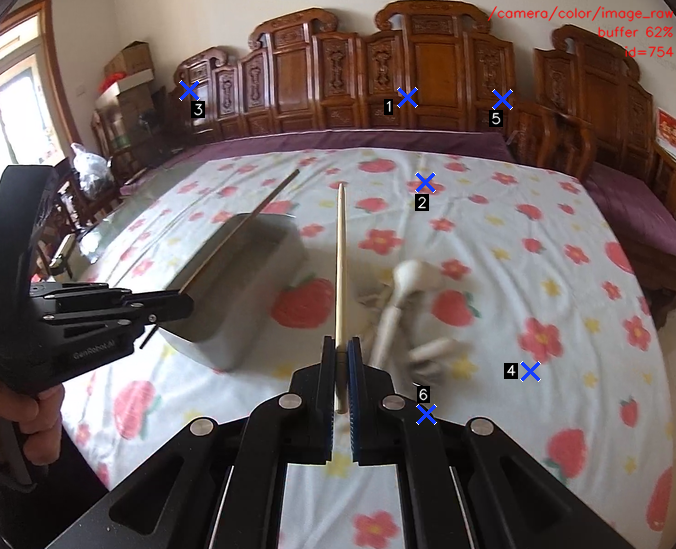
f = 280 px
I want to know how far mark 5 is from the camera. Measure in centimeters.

~88.2 cm

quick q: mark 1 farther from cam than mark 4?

yes

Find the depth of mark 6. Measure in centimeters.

~7.3 cm

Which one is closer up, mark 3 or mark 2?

mark 2

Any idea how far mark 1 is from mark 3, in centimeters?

~142.0 cm

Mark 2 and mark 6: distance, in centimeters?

~49.6 cm

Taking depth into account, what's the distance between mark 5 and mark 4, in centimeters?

~118.4 cm

